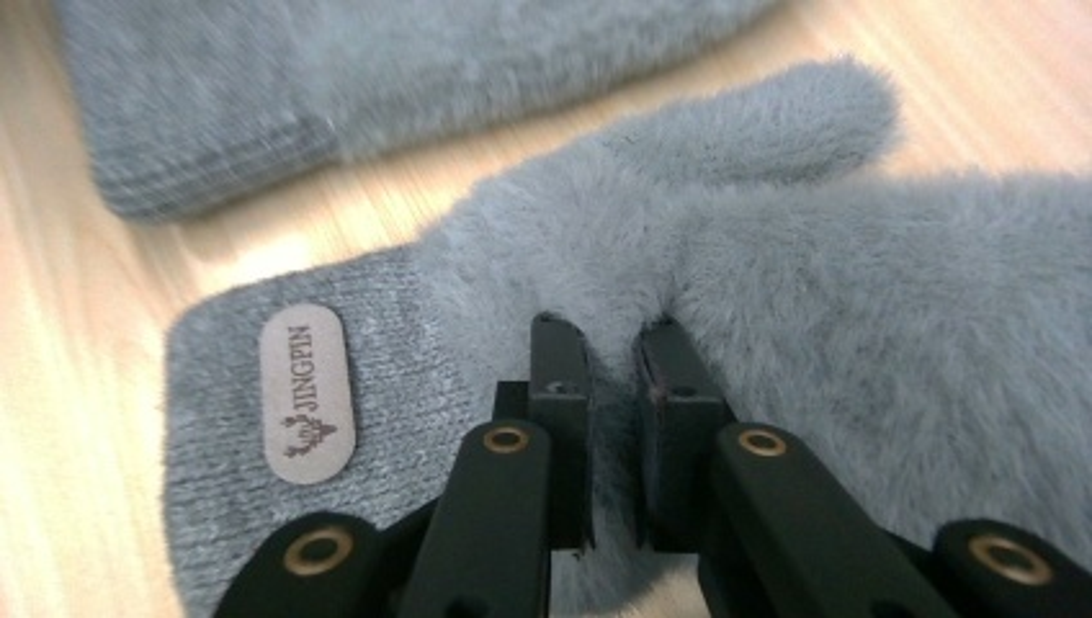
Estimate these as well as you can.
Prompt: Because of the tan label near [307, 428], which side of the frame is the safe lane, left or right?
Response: right

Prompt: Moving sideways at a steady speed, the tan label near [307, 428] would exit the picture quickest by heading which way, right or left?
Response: left

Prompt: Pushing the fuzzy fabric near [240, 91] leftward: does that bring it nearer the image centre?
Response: no

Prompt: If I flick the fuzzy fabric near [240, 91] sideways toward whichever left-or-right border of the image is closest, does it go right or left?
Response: left

